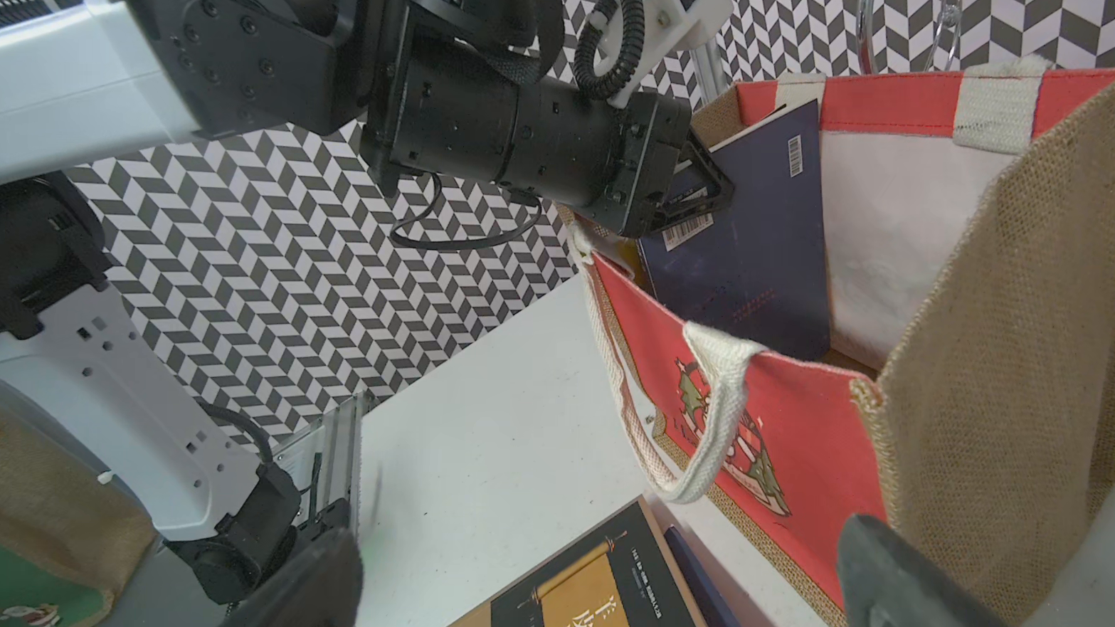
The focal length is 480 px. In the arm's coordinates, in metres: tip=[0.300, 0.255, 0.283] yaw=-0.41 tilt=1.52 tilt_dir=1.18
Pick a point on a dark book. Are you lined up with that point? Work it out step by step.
Dark book: pixel (751, 262)
Going straight down, the gripper lands: below the image
Error right in the image ≈ 0.099 m
Error up in the image ≈ 0.243 m
Image right, in the arm's axes = (cos(yaw), sin(yaw)) = (cos(-0.41), sin(-0.41)) = (0.917, -0.399)
Image up, in the arm's axes = (-sin(yaw), cos(yaw)) = (0.399, 0.917)
Move = error right × image right + error up × image up = 0.099 × (0.917, -0.399) + 0.243 × (0.399, 0.917) = (0.188, 0.183) m
New position = tip + move = (0.300, 0.255) + (0.188, 0.183) = (0.488, 0.438) m
Length of the move = √(0.188² + 0.183²) = 0.262 m
Lined up (within 0.02 m)? 0.262 ≥ 0.02, so no
